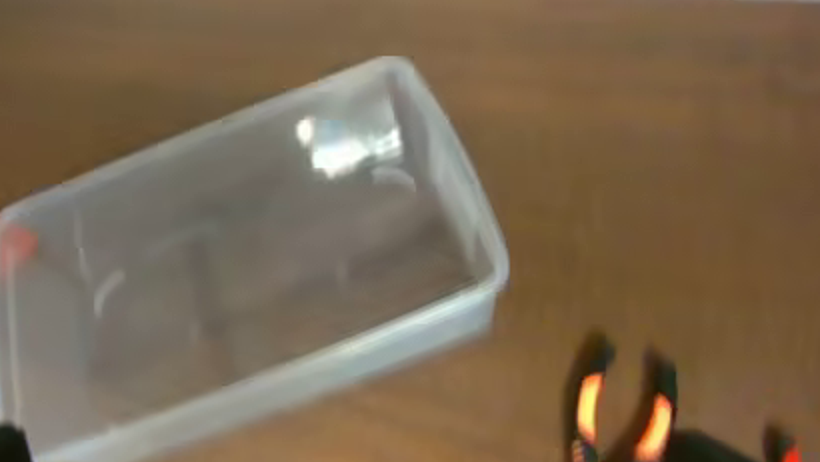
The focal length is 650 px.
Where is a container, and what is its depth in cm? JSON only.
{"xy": [267, 261], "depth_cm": 50.7}
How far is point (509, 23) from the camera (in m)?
0.570
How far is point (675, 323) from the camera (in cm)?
42.2
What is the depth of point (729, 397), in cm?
39.5
